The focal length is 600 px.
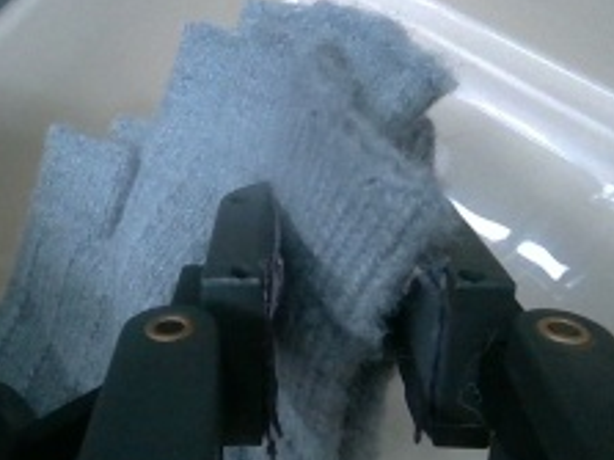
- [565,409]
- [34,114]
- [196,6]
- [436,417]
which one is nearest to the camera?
[565,409]

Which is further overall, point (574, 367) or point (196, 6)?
point (196, 6)

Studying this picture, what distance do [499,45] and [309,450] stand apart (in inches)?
6.02

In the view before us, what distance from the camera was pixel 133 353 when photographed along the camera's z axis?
0.07 metres

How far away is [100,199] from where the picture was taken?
167mm

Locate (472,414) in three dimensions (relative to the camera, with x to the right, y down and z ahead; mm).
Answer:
(21, 24, 80)

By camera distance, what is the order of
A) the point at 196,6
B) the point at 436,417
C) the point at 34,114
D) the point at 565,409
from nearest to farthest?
the point at 565,409 < the point at 436,417 < the point at 34,114 < the point at 196,6

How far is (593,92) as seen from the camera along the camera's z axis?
186mm

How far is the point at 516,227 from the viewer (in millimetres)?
180

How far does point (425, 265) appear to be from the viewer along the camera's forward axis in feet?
0.27

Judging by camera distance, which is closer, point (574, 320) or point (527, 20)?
point (574, 320)

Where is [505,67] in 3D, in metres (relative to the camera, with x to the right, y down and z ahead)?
(0.064, -0.053, 0.197)

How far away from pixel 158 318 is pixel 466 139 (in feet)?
0.47

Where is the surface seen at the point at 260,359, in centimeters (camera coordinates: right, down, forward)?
(-0.6, 1.6, 7.6)

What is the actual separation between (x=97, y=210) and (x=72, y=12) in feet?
0.19

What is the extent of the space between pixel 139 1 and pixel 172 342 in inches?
5.87

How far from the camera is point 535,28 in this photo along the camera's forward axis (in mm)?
187

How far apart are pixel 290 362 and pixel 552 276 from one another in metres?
0.10

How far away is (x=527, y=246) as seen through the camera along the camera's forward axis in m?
0.18

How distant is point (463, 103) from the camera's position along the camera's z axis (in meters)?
0.20

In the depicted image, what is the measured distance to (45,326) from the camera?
0.17 metres

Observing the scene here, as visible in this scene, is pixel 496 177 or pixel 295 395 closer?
pixel 295 395
